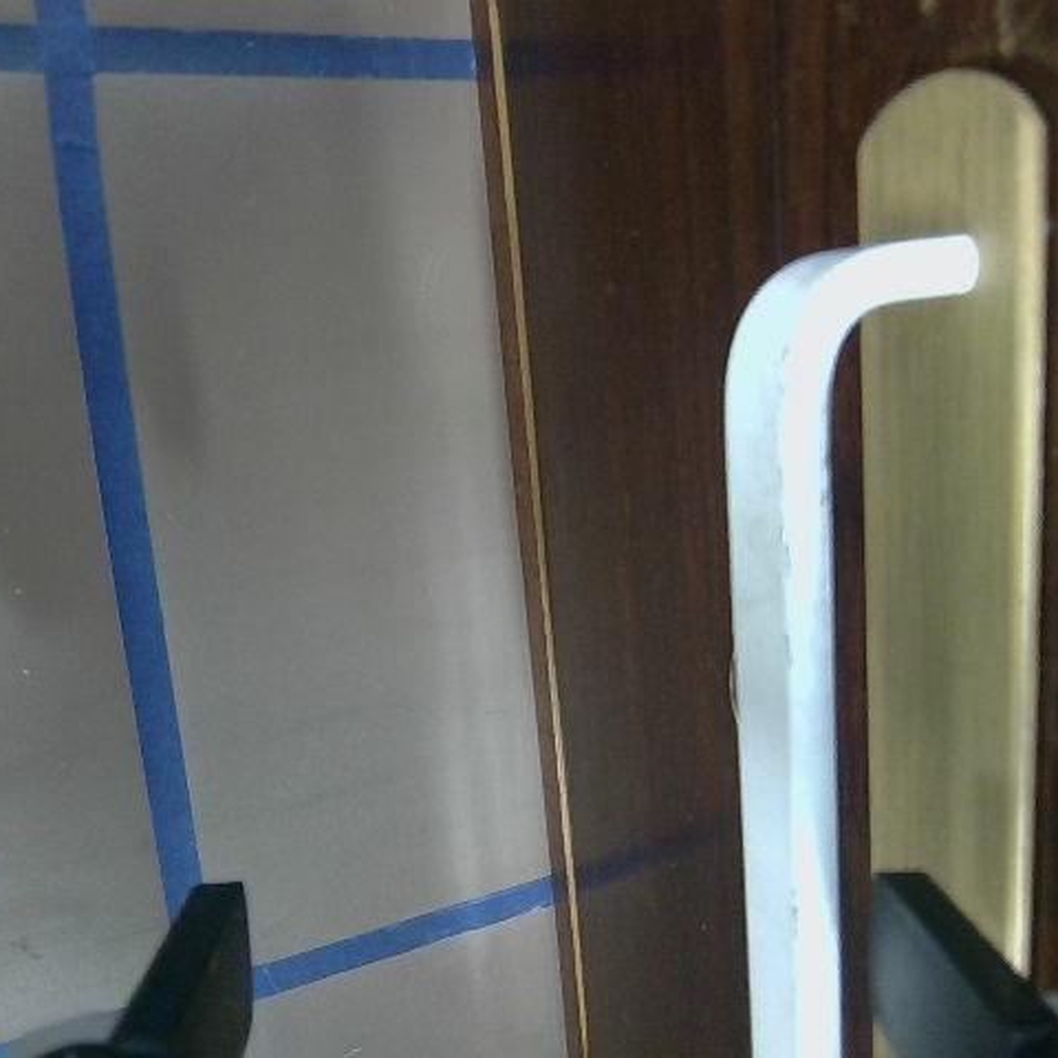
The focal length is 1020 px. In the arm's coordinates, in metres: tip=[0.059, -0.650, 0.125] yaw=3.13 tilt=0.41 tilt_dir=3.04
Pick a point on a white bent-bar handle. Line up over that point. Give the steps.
White bent-bar handle: at (787, 342)
Where the gripper would land: (333, 685)
Offset right in the picture ≈ 0.017 m
Offset up in the picture ≈ 0.084 m
Picture right, in the arm's axes = (cos(yaw), sin(yaw)) = (cos(3.13), sin(3.13)) = (-1.000, 0.012)
Picture up, in the arm's axes = (-sin(yaw), cos(yaw)) = (-0.012, -1.000)
Move = offset right · picture right + offset up · picture up = 0.017 · (-1.000, 0.012) + 0.084 · (-0.012, -1.000) = (-0.018, -0.084) m
New position = tip + move = (0.059, -0.650) + (-0.018, -0.084) = (0.041, -0.734) m
Length of the move = √((-0.018)² + (-0.084)²) = 0.086 m
Already lined up (within 0.02 m)? 0.086 ≥ 0.02, so no
